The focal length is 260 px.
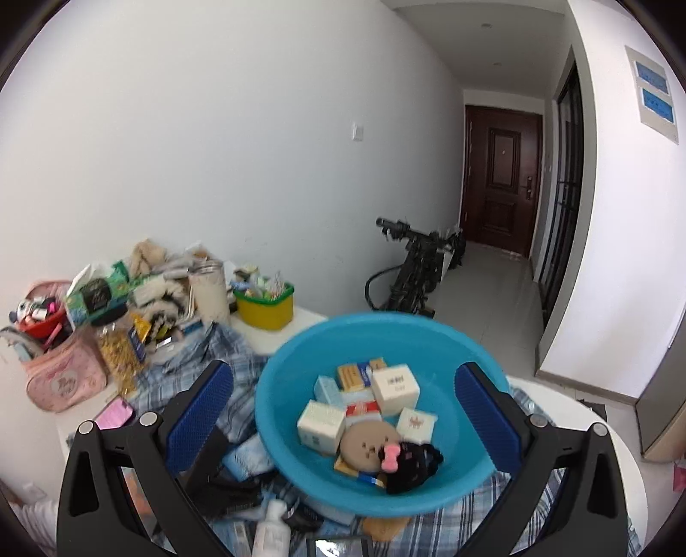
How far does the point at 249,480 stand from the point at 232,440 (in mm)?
95

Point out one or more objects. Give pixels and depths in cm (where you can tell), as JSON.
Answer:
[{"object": "pink bag", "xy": [60, 377]}, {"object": "basin", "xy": [300, 471], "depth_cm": 21.3}, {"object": "bicycle", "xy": [420, 266]}]

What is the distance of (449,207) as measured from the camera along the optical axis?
304.5 cm

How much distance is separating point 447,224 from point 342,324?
3098 millimetres

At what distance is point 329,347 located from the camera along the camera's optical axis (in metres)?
0.445

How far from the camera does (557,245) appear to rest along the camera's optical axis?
6.619 feet

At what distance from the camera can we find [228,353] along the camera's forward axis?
1.601ft

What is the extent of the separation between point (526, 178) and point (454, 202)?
1245mm

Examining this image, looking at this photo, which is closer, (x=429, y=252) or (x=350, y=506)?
(x=350, y=506)

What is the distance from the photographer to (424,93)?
1.751 metres

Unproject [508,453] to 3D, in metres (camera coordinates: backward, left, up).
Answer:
(-0.060, -0.055, -0.054)

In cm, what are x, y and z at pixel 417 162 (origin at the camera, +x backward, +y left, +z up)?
(-194.1, -62.8, 102.9)

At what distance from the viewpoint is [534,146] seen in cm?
256.6

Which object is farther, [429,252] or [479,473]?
[429,252]

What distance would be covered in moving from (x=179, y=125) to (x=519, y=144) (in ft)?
13.149

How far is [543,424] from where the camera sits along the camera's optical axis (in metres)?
0.059

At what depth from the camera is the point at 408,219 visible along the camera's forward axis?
2045 millimetres

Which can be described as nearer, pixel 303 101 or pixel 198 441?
pixel 198 441
